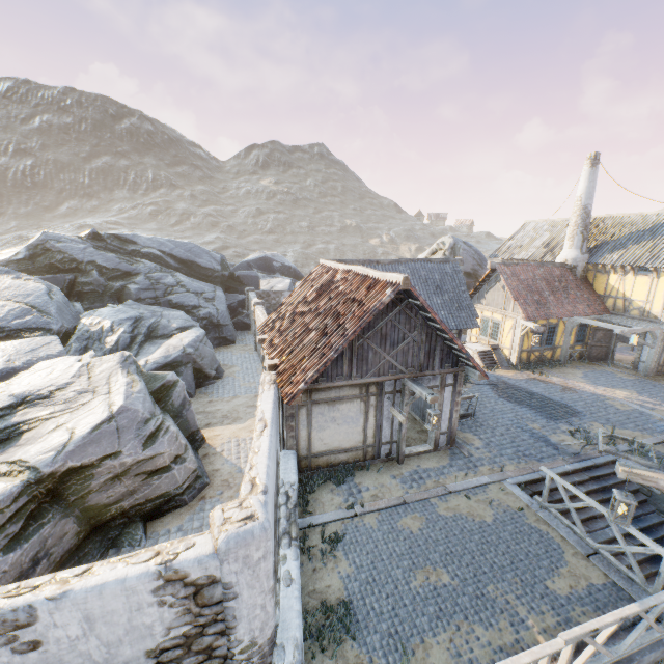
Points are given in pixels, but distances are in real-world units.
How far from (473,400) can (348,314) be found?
9130 millimetres

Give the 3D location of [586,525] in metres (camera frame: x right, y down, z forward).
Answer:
(7.35, 5.58, 9.58)

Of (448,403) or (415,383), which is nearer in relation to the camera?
(415,383)

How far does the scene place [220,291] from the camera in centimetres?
2434

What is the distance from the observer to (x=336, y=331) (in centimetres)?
902

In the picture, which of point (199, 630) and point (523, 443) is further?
point (523, 443)

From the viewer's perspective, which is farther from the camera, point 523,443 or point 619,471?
point 523,443

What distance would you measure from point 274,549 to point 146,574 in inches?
117

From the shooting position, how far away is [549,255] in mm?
23266

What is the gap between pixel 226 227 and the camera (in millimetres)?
68312

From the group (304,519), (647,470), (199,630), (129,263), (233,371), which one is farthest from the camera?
(129,263)

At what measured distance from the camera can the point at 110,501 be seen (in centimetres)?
758

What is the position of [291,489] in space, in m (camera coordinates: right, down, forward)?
(-1.02, 3.90, 8.23)

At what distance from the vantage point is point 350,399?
9.86 meters

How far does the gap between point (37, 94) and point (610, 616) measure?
12090 centimetres

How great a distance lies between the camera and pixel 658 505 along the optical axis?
10.2 metres

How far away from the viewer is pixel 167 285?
22031mm

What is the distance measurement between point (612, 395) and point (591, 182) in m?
12.8

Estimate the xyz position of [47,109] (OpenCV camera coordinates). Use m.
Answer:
(-66.91, -52.28, 78.00)

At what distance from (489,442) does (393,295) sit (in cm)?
731

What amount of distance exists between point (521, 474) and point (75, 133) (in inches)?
4243

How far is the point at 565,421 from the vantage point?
13422 millimetres

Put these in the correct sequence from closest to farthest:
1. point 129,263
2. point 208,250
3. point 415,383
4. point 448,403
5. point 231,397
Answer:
point 415,383 → point 448,403 → point 231,397 → point 129,263 → point 208,250
